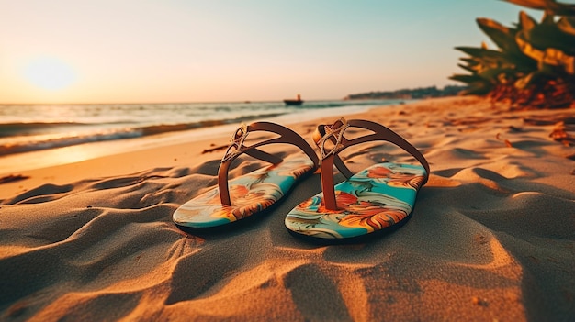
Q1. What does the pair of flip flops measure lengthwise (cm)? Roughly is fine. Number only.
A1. 32

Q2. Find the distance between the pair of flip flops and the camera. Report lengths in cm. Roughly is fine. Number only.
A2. 43

